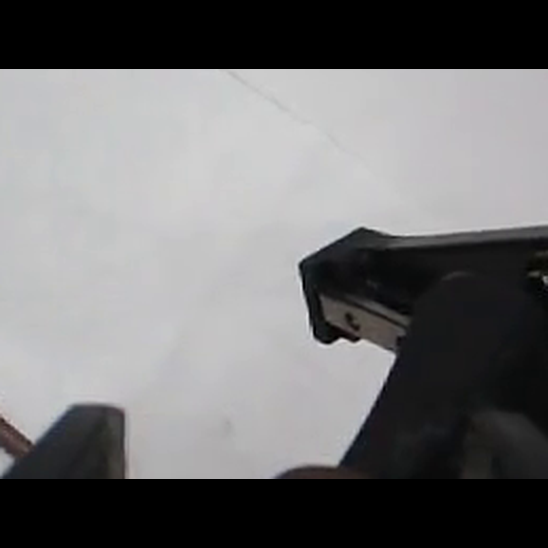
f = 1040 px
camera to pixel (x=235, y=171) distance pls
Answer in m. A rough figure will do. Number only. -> 0.69
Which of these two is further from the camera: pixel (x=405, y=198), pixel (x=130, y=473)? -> pixel (x=405, y=198)
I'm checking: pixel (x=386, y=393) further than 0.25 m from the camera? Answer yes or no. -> no
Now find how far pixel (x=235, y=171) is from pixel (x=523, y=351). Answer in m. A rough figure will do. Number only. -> 0.55
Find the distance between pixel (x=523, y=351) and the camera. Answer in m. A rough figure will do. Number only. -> 0.16
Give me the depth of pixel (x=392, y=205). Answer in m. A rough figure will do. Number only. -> 0.74
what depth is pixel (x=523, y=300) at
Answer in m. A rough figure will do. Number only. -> 0.16
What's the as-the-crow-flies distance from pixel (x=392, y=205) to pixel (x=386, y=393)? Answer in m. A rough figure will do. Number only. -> 0.60
